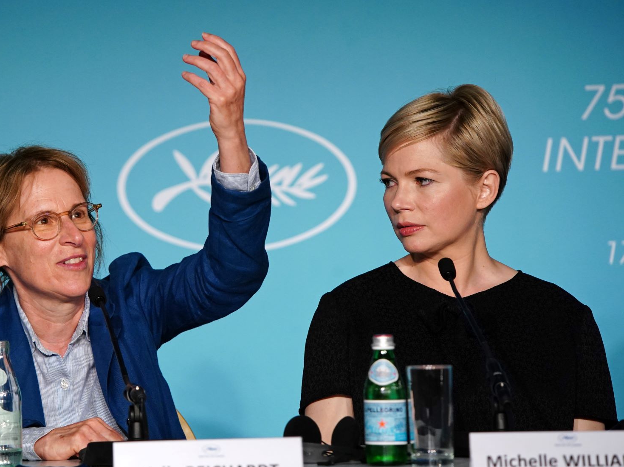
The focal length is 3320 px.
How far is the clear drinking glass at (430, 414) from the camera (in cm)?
462.1
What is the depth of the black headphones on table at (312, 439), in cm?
473.9
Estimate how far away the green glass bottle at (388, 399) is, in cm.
463.5
